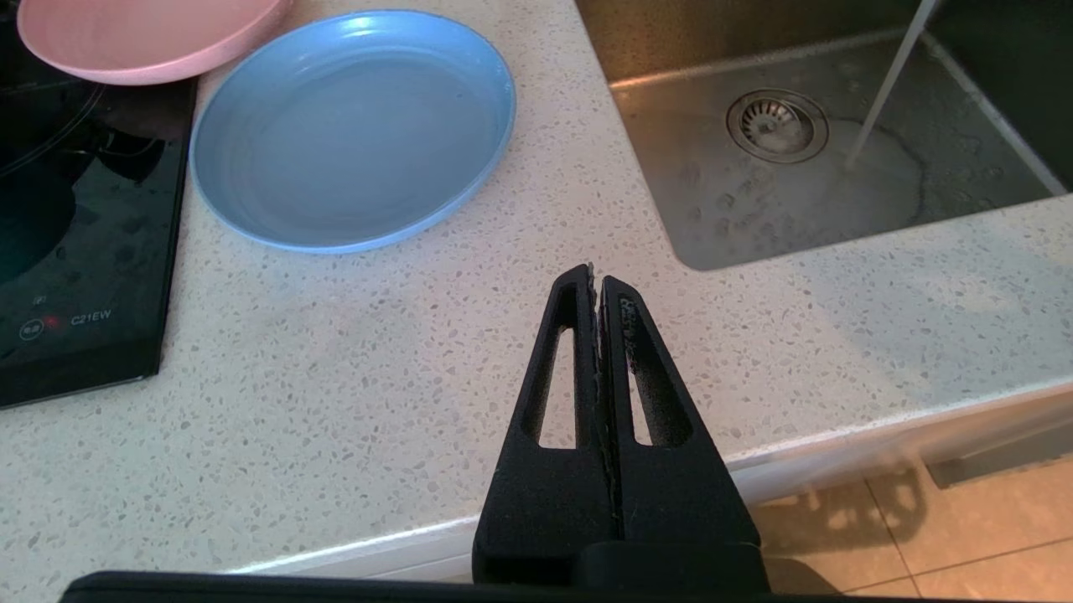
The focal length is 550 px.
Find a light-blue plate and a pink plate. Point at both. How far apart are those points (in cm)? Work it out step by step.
Light-blue plate: pixel (355, 122), depth ≈ 35.2 cm
Pink plate: pixel (128, 43), depth ≈ 39.0 cm
Offset across the image ≈ 19.0 cm
Depth offset = 39.0 - 35.2 = 3.8 cm
Total distance = √(offset across the image² + depth offset²) = √(19.0² + 3.8²) = 19.4 cm
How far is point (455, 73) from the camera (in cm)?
36.0
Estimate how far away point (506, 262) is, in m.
0.30
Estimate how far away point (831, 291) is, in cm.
28.1
